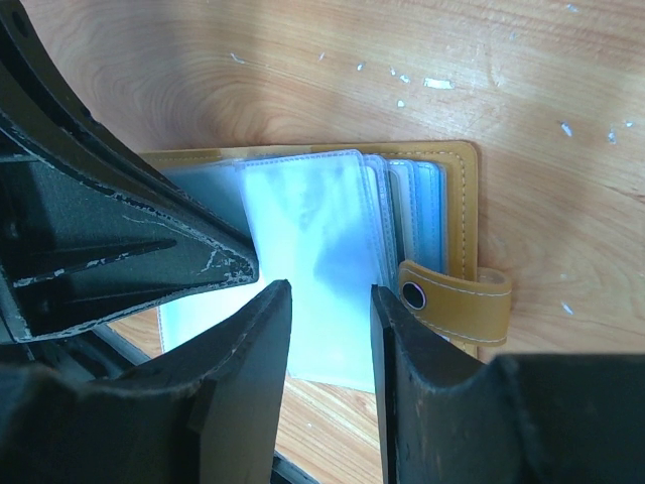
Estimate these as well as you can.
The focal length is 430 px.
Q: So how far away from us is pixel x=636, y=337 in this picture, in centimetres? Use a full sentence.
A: Along the camera's viewing axis, pixel x=636, y=337 is 12.0 centimetres out.
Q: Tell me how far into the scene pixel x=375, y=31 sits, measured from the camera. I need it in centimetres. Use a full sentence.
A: Pixel x=375, y=31 appears at a camera distance of 13.1 centimetres.
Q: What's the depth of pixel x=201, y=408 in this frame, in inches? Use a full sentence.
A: Looking through the camera, pixel x=201, y=408 is about 2.4 inches away.
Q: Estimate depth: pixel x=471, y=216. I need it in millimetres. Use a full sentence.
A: The distance between the lens and pixel x=471, y=216 is 132 millimetres.
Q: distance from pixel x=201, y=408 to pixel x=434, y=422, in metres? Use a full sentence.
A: A string stretched from pixel x=201, y=408 to pixel x=434, y=422 would measure 0.033 metres.
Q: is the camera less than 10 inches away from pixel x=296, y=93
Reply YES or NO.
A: YES
